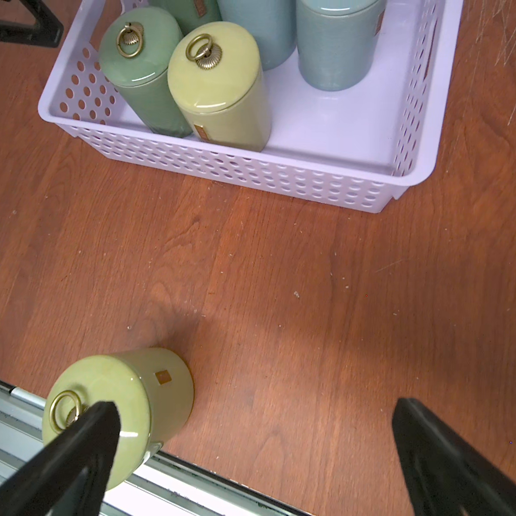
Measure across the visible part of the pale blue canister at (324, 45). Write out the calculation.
Actual span ≈ 7.1 cm
Opposite edges: (297, 45), (375, 45)
Span in pixels = 375 − 297 = 78 px
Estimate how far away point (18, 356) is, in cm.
30.8
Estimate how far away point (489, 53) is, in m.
0.286
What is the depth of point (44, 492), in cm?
6.4
